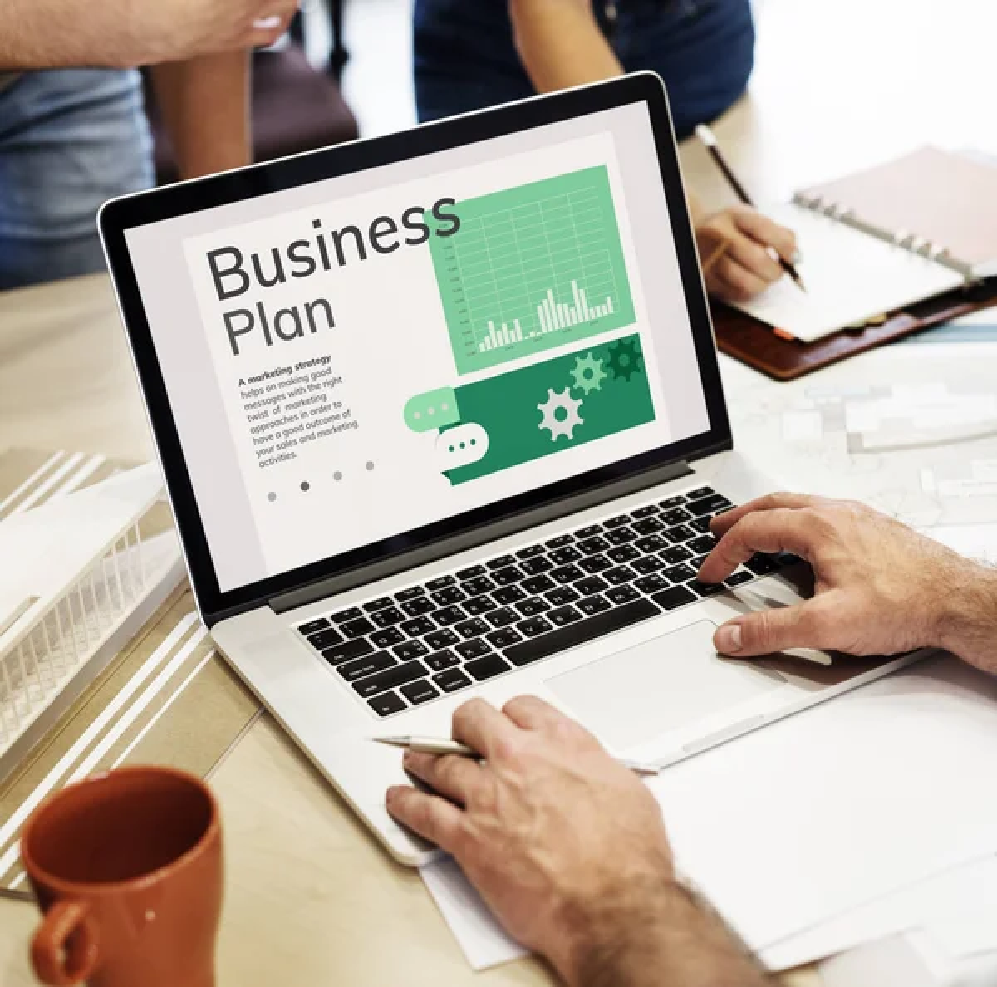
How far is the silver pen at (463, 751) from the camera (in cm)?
75.4
